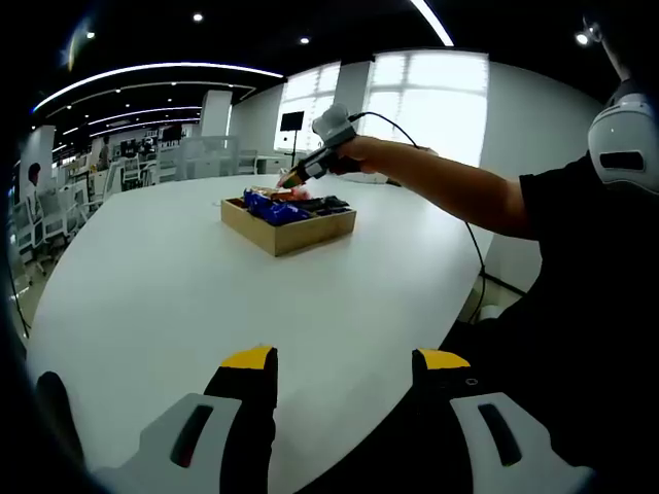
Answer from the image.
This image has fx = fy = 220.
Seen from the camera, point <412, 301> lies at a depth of 0.26 m.
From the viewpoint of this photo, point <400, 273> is 0.32 m away.
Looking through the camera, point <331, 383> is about 0.14 m away.
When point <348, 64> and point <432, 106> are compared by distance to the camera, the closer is point <432, 106>.
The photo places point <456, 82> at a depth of 1.70 m.
